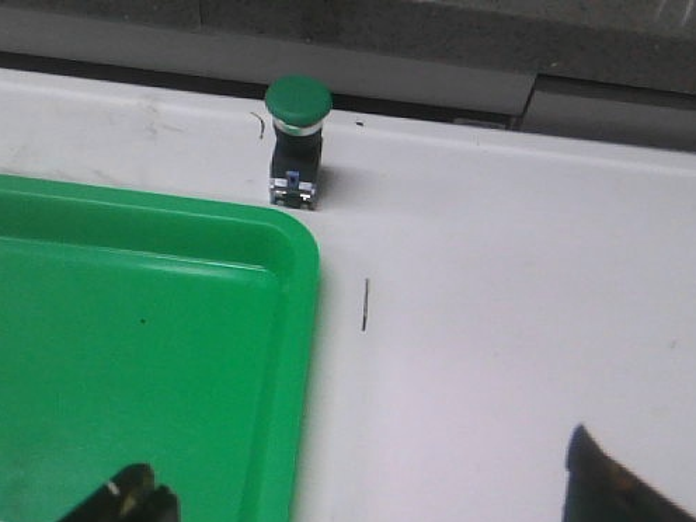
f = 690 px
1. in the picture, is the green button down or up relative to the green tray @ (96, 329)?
up
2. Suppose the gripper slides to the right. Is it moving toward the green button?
no
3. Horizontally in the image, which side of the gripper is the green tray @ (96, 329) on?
left
